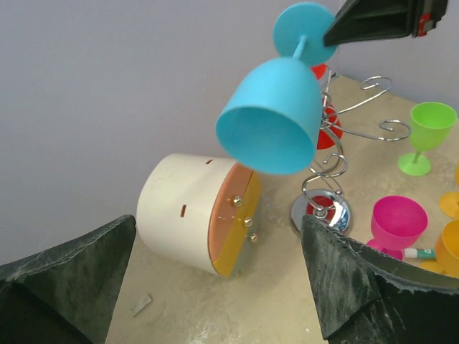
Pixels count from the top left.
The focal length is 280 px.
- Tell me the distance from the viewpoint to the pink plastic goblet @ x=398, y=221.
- About 51.8 centimetres.
